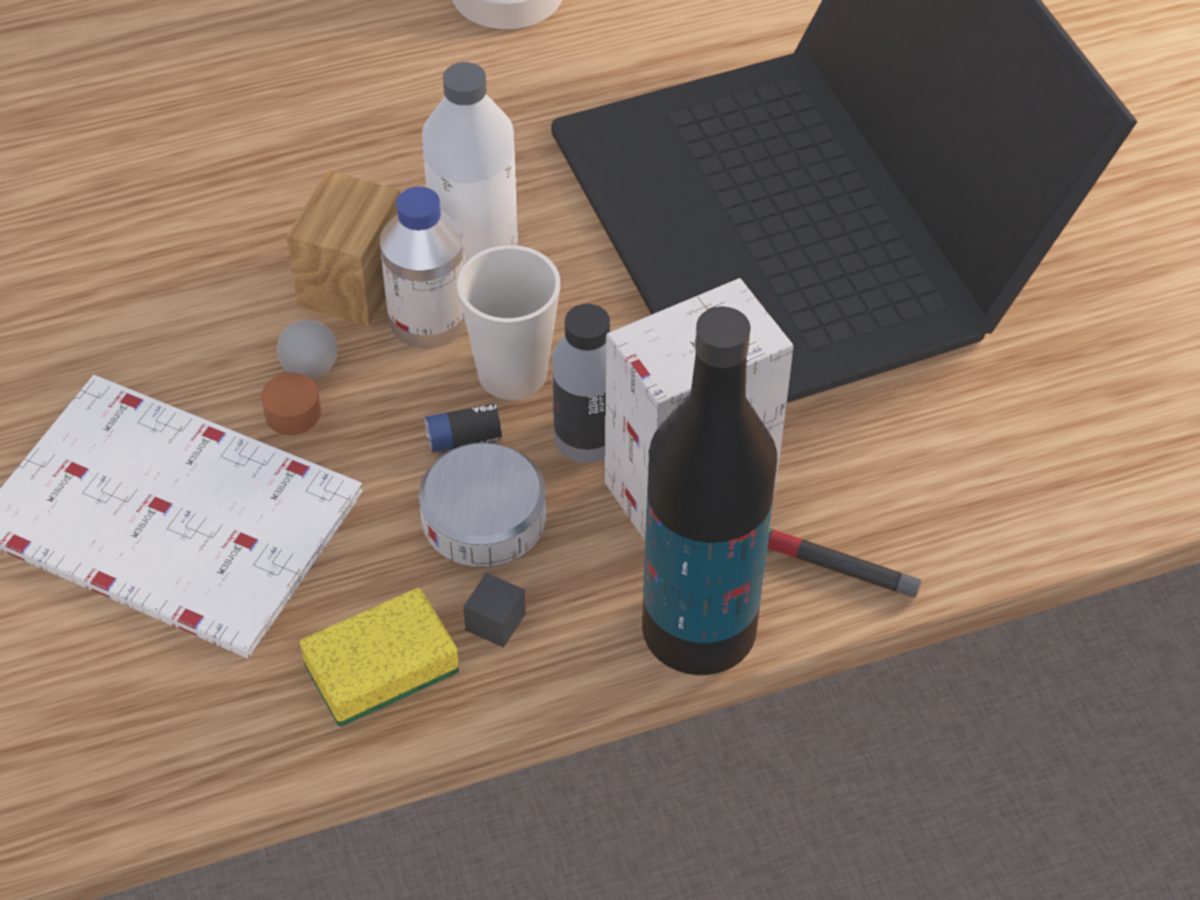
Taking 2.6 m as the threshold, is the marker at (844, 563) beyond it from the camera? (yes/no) no
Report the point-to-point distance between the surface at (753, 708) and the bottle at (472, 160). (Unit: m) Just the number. 0.92
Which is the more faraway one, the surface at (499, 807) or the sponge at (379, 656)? surface at (499, 807)
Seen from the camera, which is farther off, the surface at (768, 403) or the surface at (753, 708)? surface at (753, 708)
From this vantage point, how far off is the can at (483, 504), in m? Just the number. 1.40
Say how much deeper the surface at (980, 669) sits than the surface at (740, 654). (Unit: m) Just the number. 0.89
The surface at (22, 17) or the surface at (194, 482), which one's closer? surface at (194, 482)
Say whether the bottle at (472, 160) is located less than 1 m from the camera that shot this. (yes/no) no
